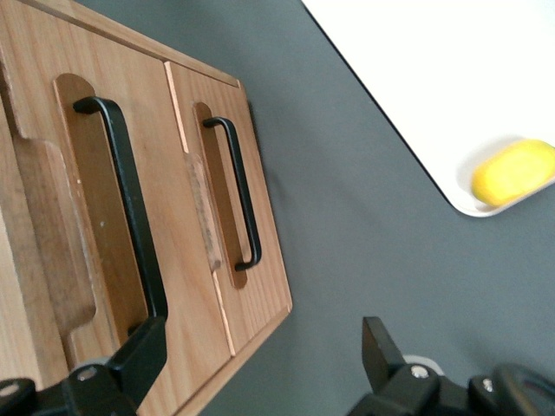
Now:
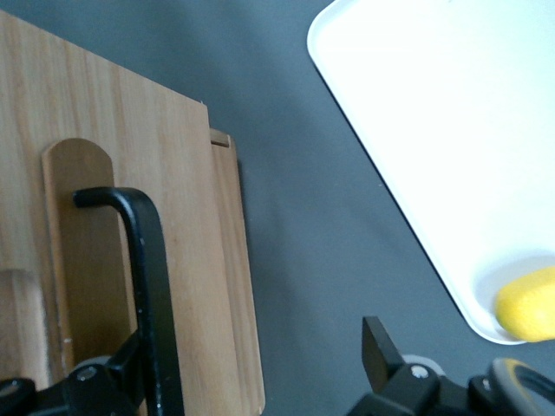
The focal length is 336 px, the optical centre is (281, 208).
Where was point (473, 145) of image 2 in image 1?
[445, 54]
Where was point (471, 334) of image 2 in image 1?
[457, 216]
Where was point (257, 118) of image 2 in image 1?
[260, 61]
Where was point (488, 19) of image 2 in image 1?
out of view
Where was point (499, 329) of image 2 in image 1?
[478, 206]
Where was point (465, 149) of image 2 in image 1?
[438, 59]
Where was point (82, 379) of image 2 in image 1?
on the gripper
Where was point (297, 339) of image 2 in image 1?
[314, 245]
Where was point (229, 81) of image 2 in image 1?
[233, 32]
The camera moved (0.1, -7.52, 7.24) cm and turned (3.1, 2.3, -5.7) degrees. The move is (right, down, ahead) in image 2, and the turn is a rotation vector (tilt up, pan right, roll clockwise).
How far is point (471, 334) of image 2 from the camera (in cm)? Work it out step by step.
In image 1: (457, 216)
Lens distortion: small
With the camera's turn undone = (457, 216) rotated by (-3.1, -2.3, 5.7) degrees = (438, 250)
Shift in y = 250 − 334 = -84 px
Pixels from centre = 250 − 208 = 42 px
Depth = (focal length × move down − pixels from centre × move ahead) ÷ shift = (336 × (-7.52) − 42 × 7.24) ÷ (-84) = (-2526.72 − 304.08) ÷ (-84) = -2830.8 ÷ (-84) = 33.7 cm
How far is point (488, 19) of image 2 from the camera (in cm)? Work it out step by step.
In image 1: out of view, so can't triangulate
Depth ≈ 31.0 cm
